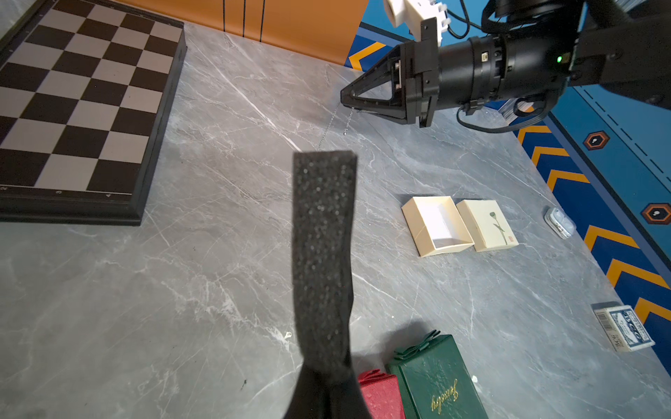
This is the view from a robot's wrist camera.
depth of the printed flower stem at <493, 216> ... 441 mm
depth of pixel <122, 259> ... 234 mm
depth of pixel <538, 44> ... 200 mm
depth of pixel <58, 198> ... 207 mm
